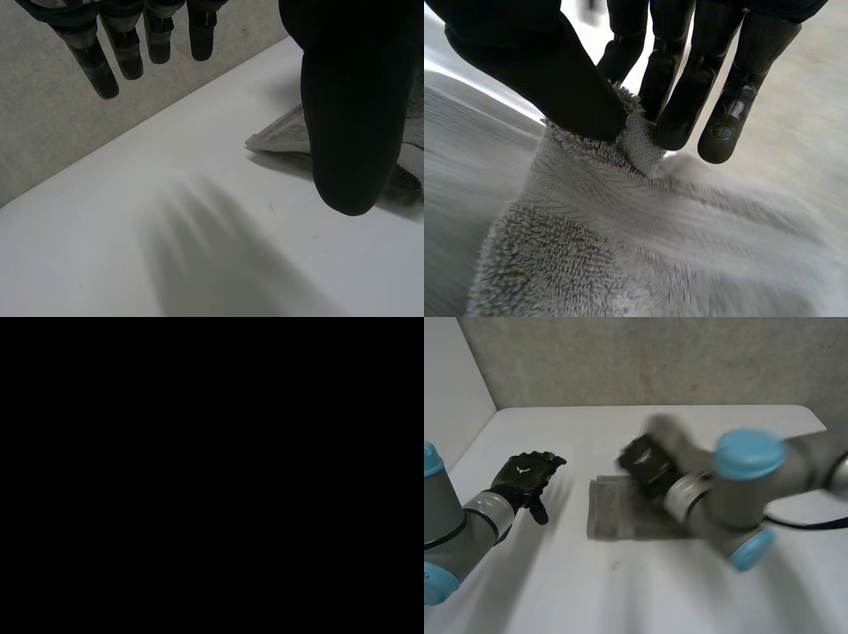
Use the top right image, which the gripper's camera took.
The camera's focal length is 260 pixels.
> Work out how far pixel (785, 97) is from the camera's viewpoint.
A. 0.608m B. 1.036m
A
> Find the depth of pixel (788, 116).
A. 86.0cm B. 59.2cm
B
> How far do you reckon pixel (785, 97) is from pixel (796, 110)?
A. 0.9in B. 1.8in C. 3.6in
B
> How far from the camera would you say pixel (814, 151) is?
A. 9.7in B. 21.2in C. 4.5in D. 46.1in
B
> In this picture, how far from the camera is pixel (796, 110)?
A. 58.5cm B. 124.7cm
A
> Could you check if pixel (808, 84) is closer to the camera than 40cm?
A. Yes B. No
B
